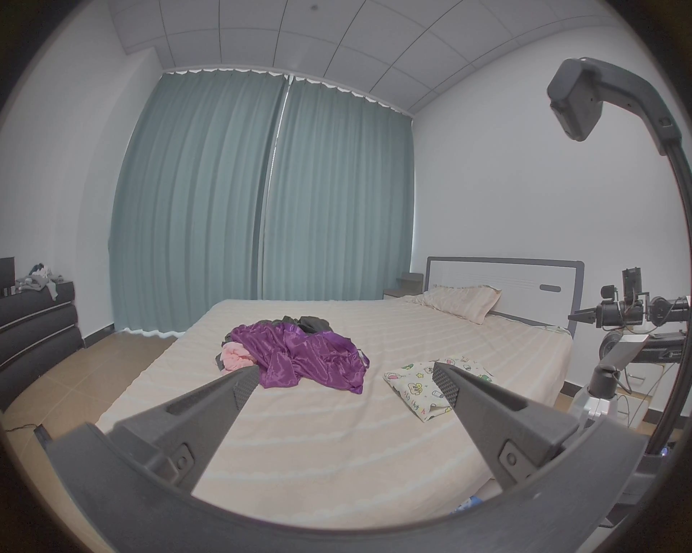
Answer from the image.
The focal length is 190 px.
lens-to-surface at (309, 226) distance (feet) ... 5.7
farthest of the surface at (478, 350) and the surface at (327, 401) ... surface at (478, 350)
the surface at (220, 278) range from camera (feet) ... 4.8
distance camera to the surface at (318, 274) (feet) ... 6.0
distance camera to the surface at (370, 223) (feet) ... 6.6
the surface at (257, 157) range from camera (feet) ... 4.8
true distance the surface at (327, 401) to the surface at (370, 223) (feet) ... 6.1
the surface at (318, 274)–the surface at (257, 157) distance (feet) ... 4.2
